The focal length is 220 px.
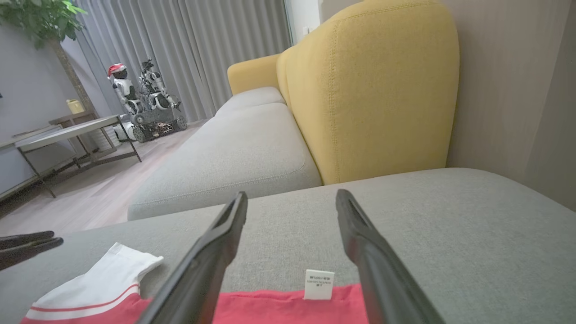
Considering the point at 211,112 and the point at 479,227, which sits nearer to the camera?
the point at 479,227

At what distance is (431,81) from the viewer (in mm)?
443

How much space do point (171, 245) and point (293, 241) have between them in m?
0.189

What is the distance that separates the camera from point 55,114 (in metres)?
2.498

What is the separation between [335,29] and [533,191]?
0.441 metres

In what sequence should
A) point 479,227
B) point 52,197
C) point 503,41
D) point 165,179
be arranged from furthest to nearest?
point 52,197, point 165,179, point 503,41, point 479,227

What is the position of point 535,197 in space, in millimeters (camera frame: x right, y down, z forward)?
(363, 25, 307)

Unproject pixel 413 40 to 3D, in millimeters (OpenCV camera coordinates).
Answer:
(238, -266, 412)

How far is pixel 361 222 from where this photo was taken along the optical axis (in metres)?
0.088

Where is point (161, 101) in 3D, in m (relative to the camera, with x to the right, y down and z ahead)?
(-1.769, -1.100, 3.058)

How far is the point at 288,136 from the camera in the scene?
80.6 centimetres

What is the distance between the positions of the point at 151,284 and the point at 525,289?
15.48 inches

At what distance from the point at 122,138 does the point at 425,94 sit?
3.846 metres

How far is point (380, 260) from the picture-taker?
71 millimetres

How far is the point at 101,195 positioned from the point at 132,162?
2.324 ft

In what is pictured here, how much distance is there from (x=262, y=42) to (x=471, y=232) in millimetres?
3676

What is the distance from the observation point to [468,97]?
468 mm

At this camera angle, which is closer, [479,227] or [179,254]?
[479,227]

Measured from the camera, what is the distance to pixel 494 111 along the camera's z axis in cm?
42.0

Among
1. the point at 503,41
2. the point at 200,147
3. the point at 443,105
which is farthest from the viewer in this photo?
the point at 200,147

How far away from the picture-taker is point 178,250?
0.318m

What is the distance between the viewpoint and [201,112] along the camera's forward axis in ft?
11.774

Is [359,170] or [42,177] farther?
[42,177]
